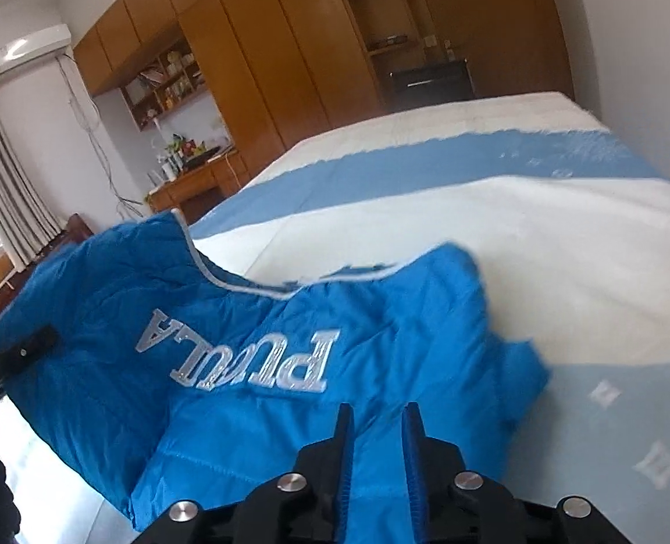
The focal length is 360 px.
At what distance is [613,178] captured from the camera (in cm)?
38.3

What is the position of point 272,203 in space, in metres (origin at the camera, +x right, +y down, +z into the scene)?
(-0.134, -0.148, 0.743)

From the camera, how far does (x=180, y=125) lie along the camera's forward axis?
10.004 ft

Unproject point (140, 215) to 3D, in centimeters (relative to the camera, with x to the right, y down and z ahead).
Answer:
(-179.2, -56.1, 290.1)

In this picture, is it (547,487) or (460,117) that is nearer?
(547,487)

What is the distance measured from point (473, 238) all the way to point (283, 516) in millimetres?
363

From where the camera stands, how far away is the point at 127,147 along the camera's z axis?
2.790 m

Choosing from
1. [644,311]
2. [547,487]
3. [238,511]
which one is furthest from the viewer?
[644,311]

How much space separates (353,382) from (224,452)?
0.100 metres

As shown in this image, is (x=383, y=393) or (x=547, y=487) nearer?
(x=547, y=487)

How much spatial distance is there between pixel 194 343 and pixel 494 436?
0.844ft

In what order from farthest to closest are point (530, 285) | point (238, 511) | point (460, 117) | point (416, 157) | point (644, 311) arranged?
point (460, 117) → point (416, 157) → point (530, 285) → point (644, 311) → point (238, 511)

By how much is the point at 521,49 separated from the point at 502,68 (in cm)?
23.4

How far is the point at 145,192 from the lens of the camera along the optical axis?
296.8 cm

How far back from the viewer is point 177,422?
0.244 m

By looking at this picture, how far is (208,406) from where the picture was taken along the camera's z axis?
0.810 feet

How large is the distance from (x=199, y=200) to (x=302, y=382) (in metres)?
2.949

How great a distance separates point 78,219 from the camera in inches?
88.42

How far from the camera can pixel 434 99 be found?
1.757 m

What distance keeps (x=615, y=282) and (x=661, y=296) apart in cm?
4.7

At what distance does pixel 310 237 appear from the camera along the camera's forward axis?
20.56 inches

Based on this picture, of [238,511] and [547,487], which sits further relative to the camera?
[547,487]

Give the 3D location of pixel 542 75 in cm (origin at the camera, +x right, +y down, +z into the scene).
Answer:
(152.7, -159.7, 210.3)
